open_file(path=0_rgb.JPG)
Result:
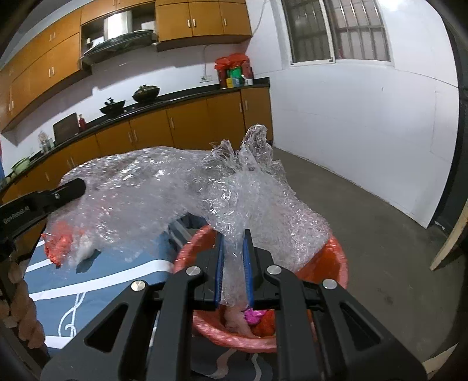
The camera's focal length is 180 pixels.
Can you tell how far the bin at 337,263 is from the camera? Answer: 0.24 meters
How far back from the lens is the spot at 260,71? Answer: 1.83 meters
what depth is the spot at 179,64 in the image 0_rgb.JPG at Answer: 1.77 meters
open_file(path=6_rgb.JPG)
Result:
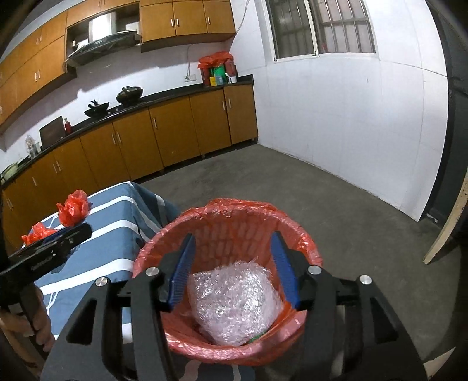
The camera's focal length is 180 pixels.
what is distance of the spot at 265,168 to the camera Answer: 1.60 meters
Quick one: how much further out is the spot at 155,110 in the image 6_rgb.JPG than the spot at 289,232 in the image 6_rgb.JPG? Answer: 1.19 meters
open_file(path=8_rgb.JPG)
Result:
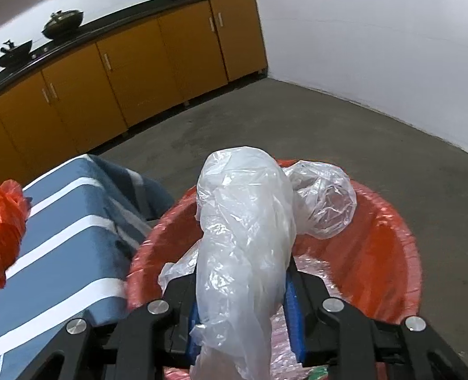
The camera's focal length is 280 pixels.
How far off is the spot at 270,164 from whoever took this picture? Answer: 0.10 meters
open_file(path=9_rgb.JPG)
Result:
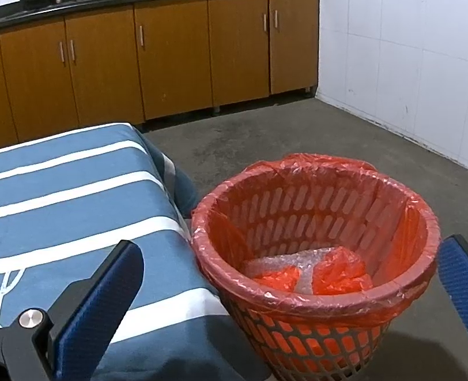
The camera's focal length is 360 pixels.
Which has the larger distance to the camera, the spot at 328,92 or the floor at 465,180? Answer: the spot at 328,92
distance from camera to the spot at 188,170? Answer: 1.59 meters
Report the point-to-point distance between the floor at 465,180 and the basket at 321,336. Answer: 1.33 meters
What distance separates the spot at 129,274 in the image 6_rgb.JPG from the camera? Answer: 0.24 meters
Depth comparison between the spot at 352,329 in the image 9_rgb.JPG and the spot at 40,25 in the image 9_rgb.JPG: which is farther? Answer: the spot at 40,25 in the image 9_rgb.JPG
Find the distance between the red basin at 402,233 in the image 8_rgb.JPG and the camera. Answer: 0.23 meters
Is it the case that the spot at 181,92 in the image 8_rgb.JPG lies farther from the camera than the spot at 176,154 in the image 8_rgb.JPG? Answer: yes
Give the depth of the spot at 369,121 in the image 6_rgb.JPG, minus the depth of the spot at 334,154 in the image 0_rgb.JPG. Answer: -0.49 meters
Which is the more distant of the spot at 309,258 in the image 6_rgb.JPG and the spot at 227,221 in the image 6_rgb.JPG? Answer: the spot at 227,221 in the image 6_rgb.JPG
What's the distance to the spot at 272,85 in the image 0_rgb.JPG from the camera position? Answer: 1.74 meters
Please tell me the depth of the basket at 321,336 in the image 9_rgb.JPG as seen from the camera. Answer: 0.33 meters
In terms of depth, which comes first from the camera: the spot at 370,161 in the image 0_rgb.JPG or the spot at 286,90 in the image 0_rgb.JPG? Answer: the spot at 370,161 in the image 0_rgb.JPG
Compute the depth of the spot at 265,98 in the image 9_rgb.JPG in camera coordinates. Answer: 2.34 meters
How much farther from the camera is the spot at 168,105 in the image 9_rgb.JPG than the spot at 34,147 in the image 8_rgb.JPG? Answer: 0.56 meters
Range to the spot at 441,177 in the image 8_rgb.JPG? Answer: 0.88 meters
